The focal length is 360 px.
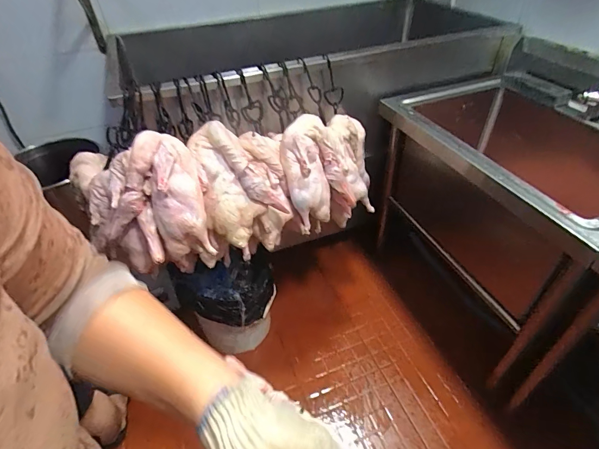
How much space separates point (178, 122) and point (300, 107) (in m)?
0.360

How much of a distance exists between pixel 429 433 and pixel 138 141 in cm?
122.3

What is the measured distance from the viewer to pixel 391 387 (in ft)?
4.212

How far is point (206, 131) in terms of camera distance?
868 mm

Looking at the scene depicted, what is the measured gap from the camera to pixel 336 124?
107.2 cm

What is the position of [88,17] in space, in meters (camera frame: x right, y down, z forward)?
(-0.782, -0.768, 1.341)

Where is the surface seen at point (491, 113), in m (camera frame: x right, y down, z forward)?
(0.749, -0.432, 1.416)

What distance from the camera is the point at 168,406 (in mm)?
281

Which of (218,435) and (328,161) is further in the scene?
(328,161)

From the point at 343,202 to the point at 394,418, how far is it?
75.2cm

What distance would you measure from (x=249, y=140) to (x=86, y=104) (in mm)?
899

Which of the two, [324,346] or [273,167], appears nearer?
[273,167]

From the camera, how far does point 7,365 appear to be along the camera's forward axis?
179 mm

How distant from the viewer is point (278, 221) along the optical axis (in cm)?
100.8

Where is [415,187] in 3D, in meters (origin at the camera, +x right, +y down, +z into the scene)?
(0.424, -0.137, 1.330)

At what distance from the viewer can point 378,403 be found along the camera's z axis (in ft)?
4.105

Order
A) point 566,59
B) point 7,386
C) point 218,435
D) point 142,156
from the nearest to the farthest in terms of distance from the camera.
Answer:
point 7,386 → point 218,435 → point 142,156 → point 566,59

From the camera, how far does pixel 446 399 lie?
1252 mm

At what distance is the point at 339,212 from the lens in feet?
3.658

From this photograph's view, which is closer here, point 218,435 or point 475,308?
point 218,435

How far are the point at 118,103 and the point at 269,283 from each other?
31.24 inches

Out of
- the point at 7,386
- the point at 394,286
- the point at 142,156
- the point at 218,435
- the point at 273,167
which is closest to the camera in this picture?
the point at 7,386

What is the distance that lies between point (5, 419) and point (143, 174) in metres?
0.723
